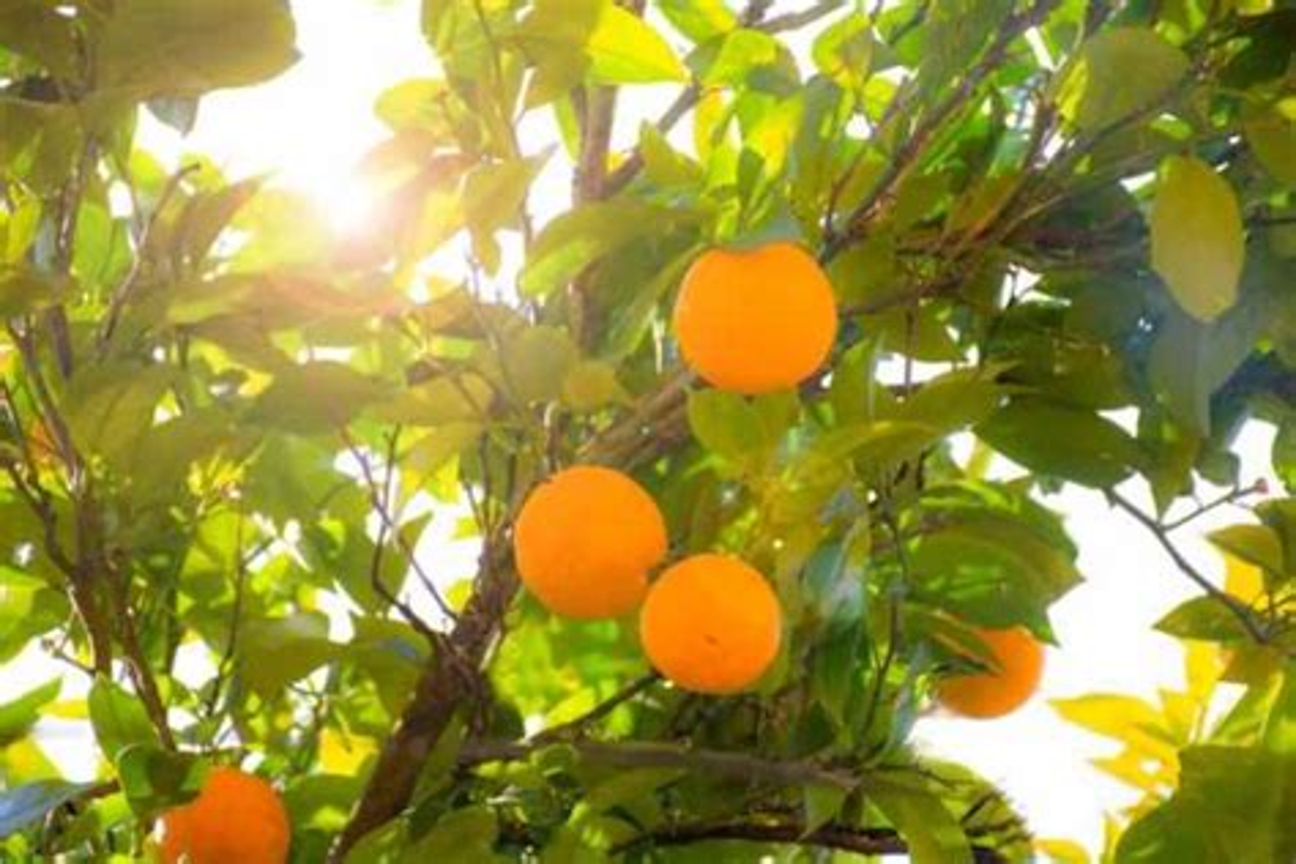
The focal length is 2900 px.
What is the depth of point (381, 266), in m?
1.384
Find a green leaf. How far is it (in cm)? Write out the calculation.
Pixel: (586, 239)
Edge pixels: (520, 277), (676, 211)
Size in the image = sqrt((676 - 520)^2 + (277 - 211)^2) = 169 px
Real size ≈ 8.0 cm
Depth = focal length * real size / size in the image = 2900 * 8.0 / 169 = 137.3 cm
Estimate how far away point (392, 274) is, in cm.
136.7
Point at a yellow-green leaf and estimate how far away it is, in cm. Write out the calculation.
Pixel: (1196, 239)
Edge pixels: (1185, 157), (1209, 321)
Size in the image = sqrt((1209 - 1185)^2 + (321 - 157)^2) = 166 px
Real size ≈ 7.8 cm
Depth = focal length * real size / size in the image = 2900 * 7.8 / 166 = 136.3 cm
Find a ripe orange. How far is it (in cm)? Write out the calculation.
Pixel: (756, 318)
Edge pixels: (676, 329), (835, 307)
Size in the image = sqrt((835 - 676)^2 + (329 - 307)^2) = 161 px
Real size ≈ 7.2 cm
Depth = focal length * real size / size in the image = 2900 * 7.2 / 161 = 129.7 cm
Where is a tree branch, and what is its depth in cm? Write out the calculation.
Pixel: (673, 761)
Edge pixels: (463, 747), (865, 777)
Size in the image = sqrt((865 - 463)^2 + (777 - 747)^2) = 403 px
Real size ≈ 20.0 cm
Depth = focal length * real size / size in the image = 2900 * 20.0 / 403 = 143.9 cm
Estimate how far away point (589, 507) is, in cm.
131.2
